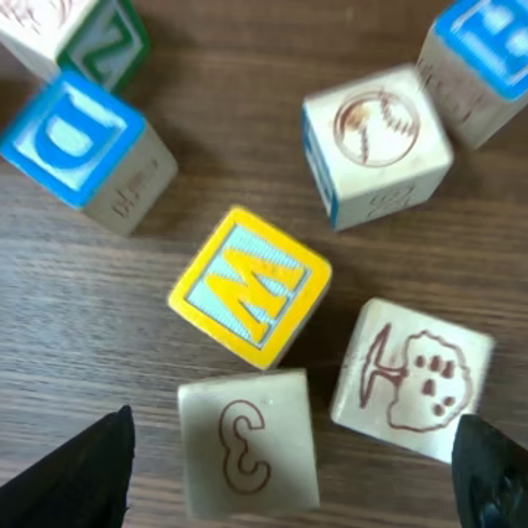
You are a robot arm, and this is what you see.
Operator: The gripper must shift which way to line up with the green-edged neighbour cube at x=84, y=35, left or right?
Robot: Left, as far as I can tell.
Operator: Is the green-edged neighbour cube at x=84, y=35 still farther away than 3 cm along the line the tool tip is pointing? Reply YES or NO.
Robot: YES
Operator: how far up or down should you move the gripper, in its own frame, to line up on the green-edged neighbour cube at x=84, y=35?
Robot: About 7.4 cm up.
